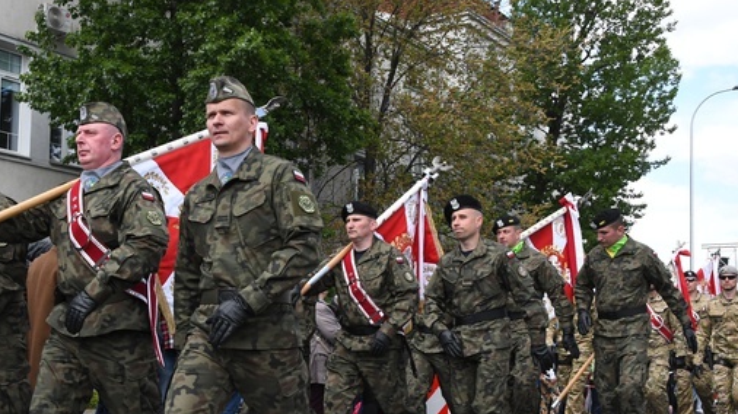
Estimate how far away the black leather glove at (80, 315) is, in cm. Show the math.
Edges: (90, 295), (66, 331)
Real size ≈ 18.4 cm
Size in pixels = √((90 - 66)² + (331 - 295)²) = 43 px
Focal length ≈ 1000 px
Distance = focal length × real size / size in pixels = 1000 × 18.4 / 43 = 427.9 cm
